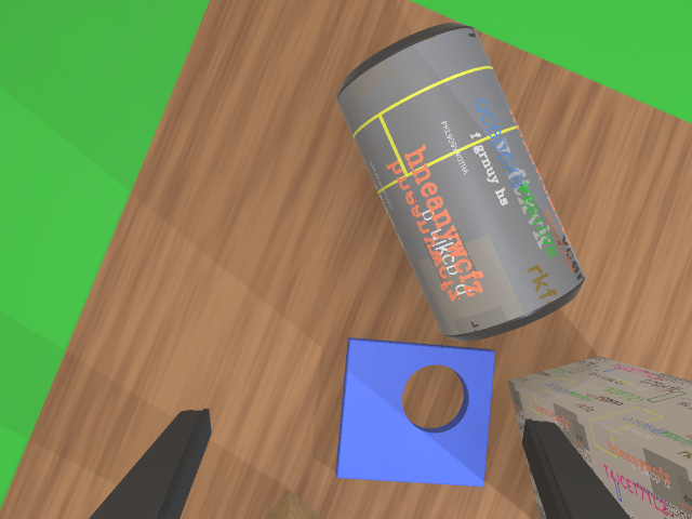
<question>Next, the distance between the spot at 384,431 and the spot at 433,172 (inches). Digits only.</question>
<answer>5</answer>
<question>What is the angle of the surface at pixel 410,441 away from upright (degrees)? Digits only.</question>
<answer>90</answer>
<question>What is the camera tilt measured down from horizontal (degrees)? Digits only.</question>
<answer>84</answer>
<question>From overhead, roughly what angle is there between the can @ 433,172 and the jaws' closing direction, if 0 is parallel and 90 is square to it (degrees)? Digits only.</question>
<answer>64</answer>
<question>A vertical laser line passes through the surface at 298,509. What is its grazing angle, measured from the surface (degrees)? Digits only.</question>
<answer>0</answer>
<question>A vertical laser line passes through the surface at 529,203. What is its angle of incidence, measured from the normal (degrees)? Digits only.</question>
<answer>24</answer>
